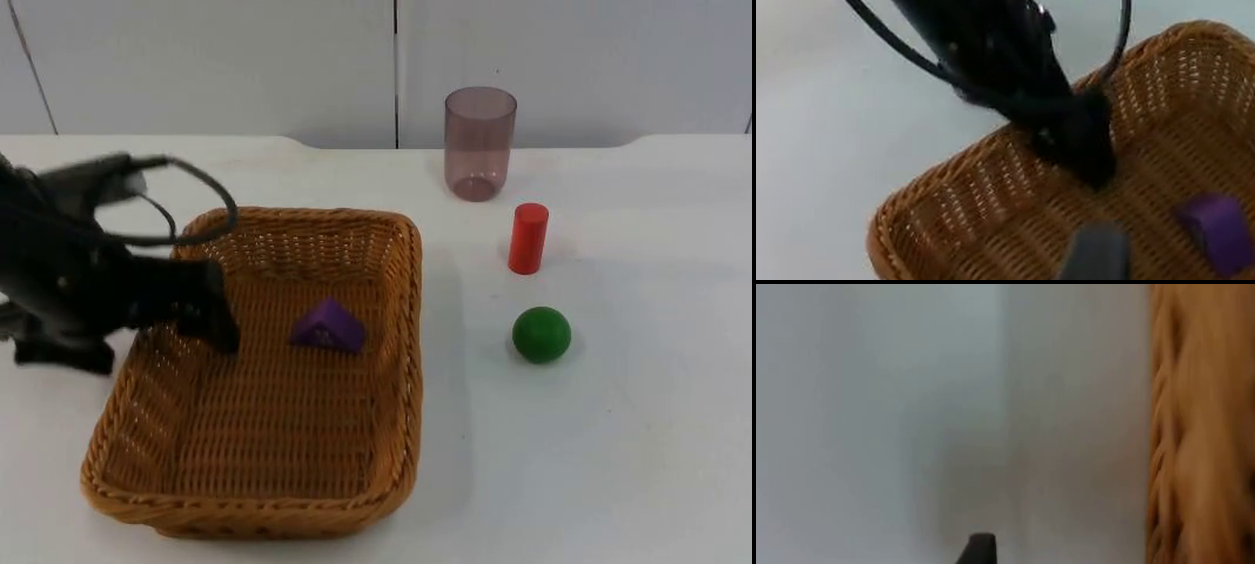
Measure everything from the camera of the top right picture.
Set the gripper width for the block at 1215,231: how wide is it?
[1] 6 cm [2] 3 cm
2
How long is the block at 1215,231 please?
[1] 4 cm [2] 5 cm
2
